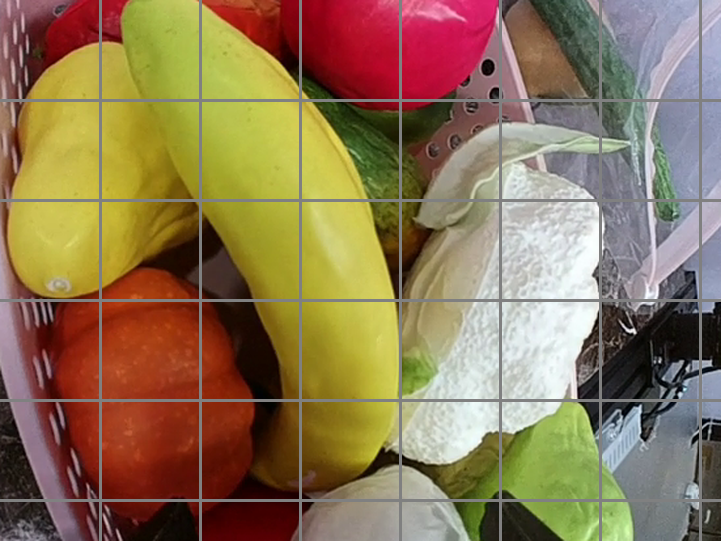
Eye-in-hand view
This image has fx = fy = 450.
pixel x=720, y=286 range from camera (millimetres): 600
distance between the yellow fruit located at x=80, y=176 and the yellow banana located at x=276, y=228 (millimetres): 48
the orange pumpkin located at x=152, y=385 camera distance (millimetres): 97
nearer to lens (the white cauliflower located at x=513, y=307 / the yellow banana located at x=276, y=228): yellow banana
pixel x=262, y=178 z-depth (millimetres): 80
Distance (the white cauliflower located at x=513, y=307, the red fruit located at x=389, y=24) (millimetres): 87
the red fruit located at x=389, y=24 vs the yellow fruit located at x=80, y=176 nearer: yellow fruit
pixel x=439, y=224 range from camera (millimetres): 156
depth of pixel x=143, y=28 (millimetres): 70
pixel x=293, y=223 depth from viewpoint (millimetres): 84
